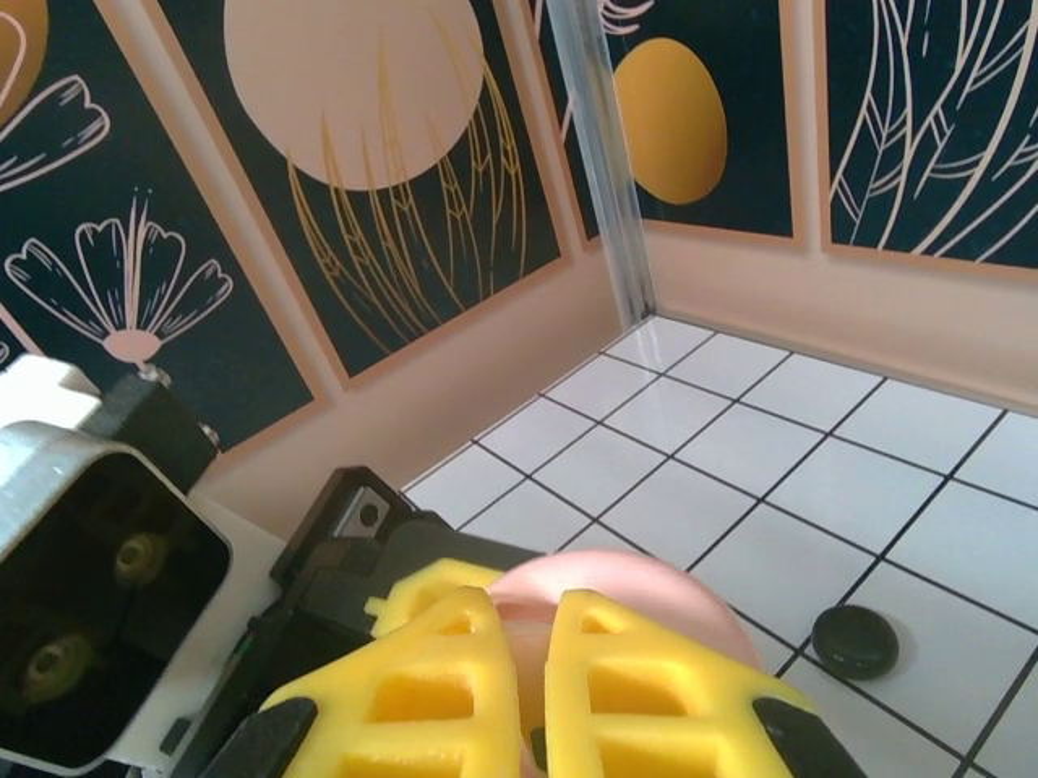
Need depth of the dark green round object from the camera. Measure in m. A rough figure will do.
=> 0.40
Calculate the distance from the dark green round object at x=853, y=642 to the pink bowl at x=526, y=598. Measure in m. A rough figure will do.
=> 0.38
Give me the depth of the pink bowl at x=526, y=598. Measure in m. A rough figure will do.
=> 0.10
